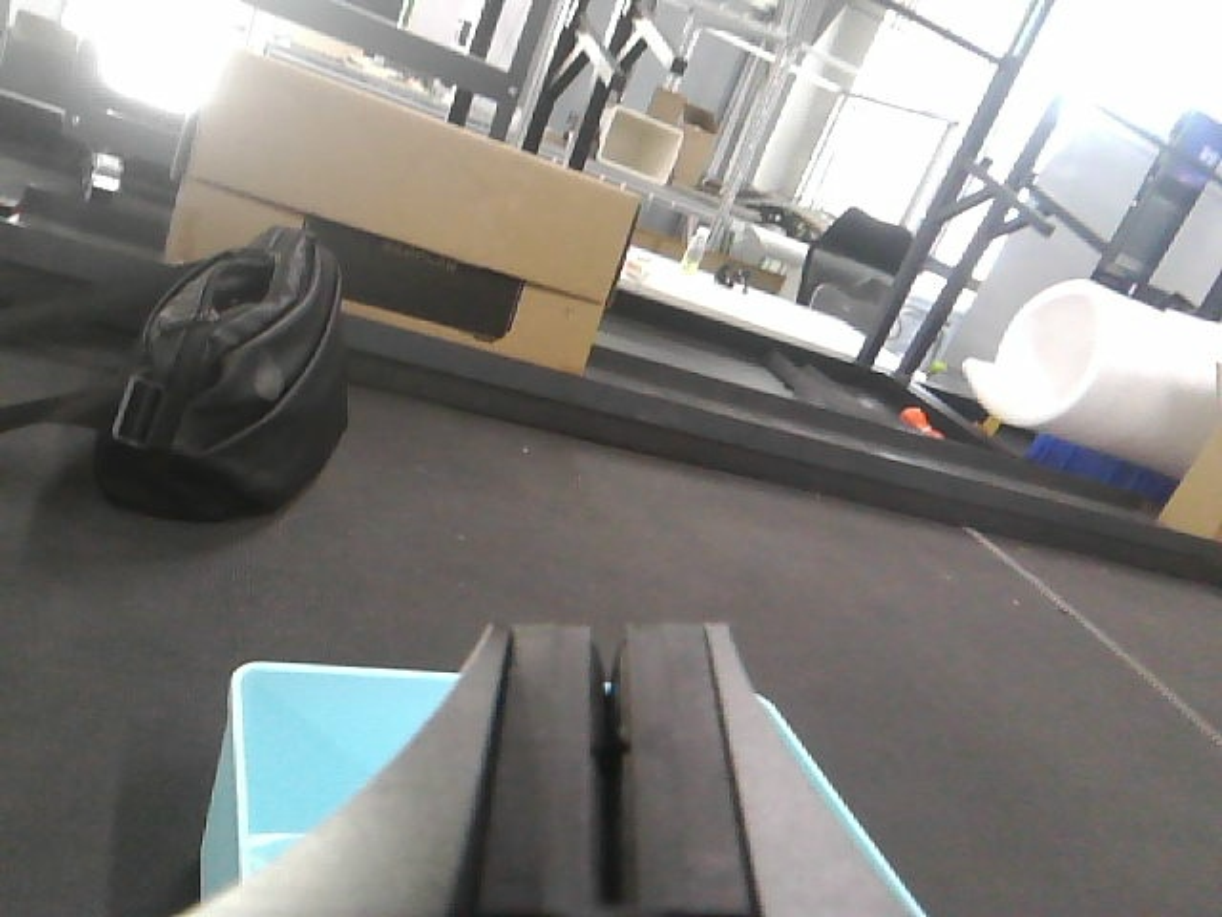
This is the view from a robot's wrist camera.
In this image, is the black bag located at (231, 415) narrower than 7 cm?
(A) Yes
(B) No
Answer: B
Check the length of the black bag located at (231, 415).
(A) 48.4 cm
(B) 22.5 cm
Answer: B
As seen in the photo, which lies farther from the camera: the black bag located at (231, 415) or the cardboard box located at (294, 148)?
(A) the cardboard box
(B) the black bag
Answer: A
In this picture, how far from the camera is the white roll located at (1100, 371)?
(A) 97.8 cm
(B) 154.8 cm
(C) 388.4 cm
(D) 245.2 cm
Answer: B
